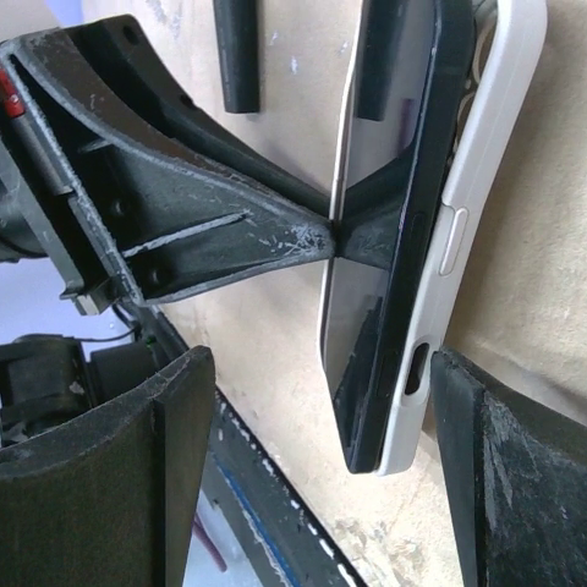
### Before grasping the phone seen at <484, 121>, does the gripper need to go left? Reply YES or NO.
NO

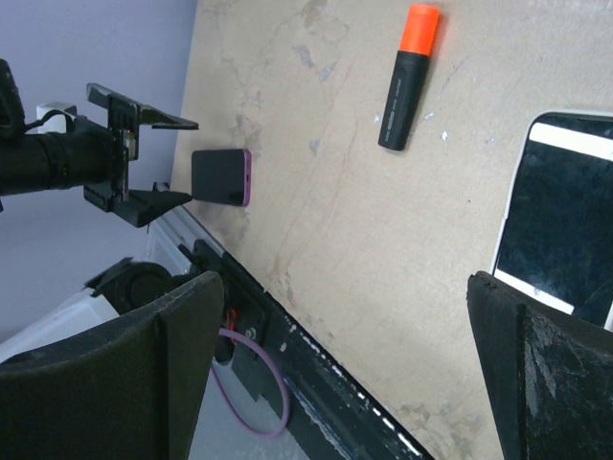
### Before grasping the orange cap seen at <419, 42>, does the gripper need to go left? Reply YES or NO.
NO

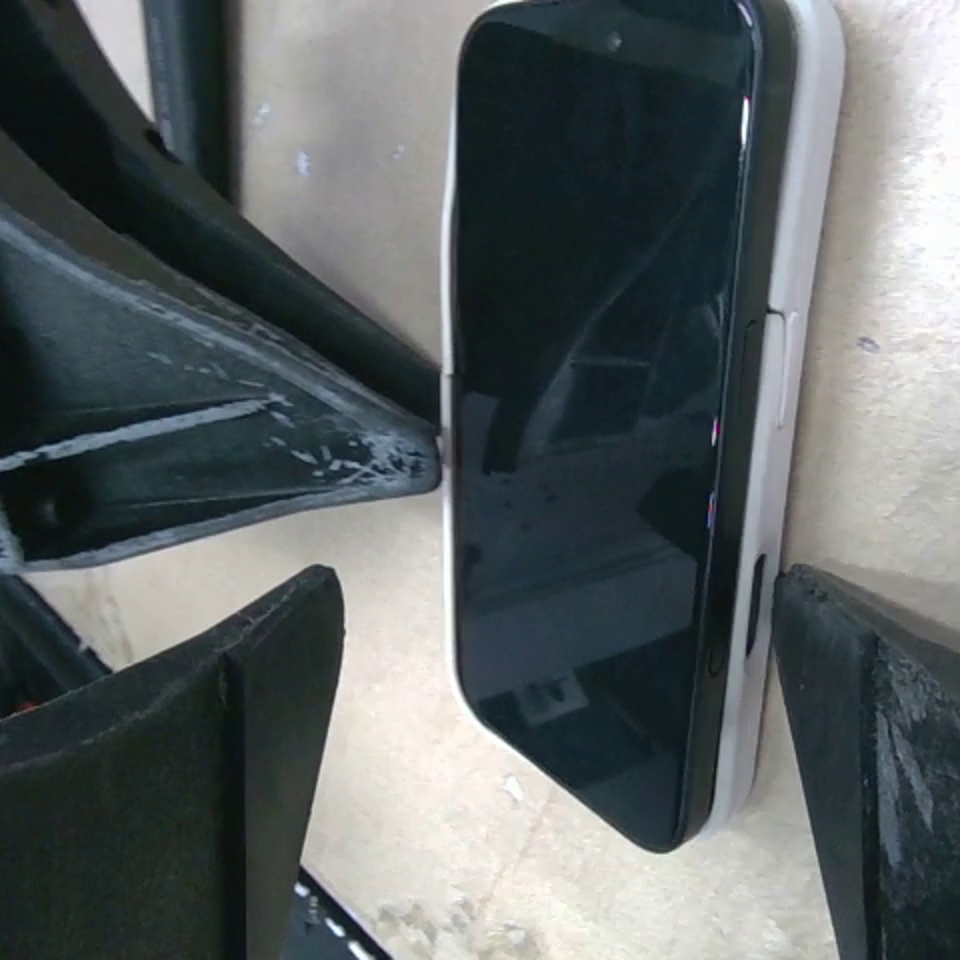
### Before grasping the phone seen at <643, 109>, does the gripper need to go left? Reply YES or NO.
NO

